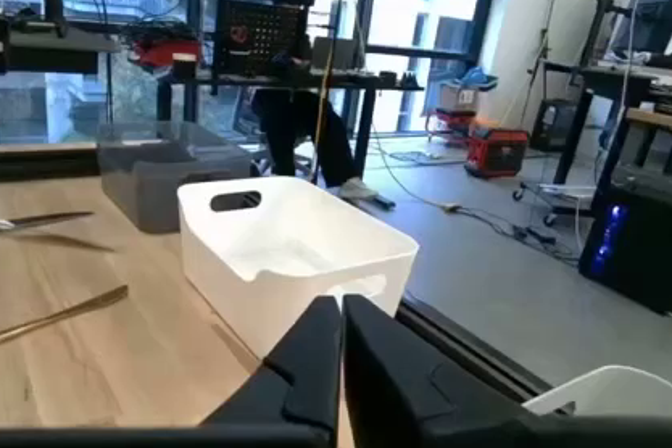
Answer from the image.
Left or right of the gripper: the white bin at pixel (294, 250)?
left

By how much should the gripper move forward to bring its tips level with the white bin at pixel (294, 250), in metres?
roughly 0.401 metres

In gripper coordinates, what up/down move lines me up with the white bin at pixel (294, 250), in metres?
down: 0.156 metres

